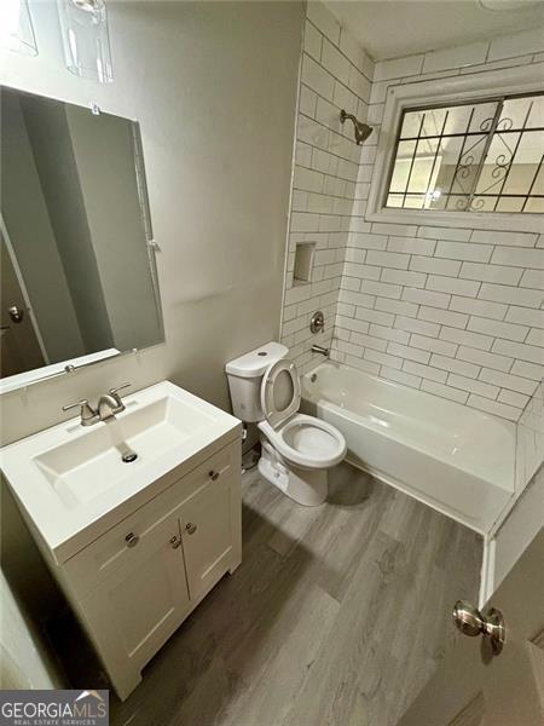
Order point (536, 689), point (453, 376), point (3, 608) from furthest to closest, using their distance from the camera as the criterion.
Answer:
point (453, 376)
point (3, 608)
point (536, 689)

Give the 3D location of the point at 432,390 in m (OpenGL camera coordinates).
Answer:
(1.17, -0.20, -2.21)

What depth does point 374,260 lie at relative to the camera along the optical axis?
7.11ft

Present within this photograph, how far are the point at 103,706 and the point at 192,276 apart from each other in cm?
131

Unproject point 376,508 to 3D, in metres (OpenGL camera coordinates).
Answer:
(0.60, -0.84, -1.74)

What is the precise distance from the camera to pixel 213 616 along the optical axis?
4.07 feet

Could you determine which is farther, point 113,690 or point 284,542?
point 284,542

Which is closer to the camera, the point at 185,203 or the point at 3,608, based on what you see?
the point at 3,608

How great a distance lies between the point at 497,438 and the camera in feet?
6.30

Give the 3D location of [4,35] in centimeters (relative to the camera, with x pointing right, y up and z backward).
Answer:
(-58, 71, -66)

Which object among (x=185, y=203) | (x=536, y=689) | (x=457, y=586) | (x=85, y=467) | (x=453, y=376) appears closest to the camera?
(x=536, y=689)

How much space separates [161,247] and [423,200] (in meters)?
1.75

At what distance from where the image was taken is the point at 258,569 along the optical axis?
1.41 meters

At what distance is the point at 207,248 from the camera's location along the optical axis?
1306 millimetres

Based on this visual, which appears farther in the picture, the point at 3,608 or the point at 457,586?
the point at 457,586

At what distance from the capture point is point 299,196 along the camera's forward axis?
1625 millimetres

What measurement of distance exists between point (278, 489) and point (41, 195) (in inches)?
67.4

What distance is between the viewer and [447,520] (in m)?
1.69

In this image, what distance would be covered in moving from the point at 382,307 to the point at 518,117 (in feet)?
3.95

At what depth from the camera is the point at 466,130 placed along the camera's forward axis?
1.76 meters

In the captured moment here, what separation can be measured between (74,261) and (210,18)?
93 cm

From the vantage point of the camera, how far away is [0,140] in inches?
29.9

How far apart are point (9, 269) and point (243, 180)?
0.96 m
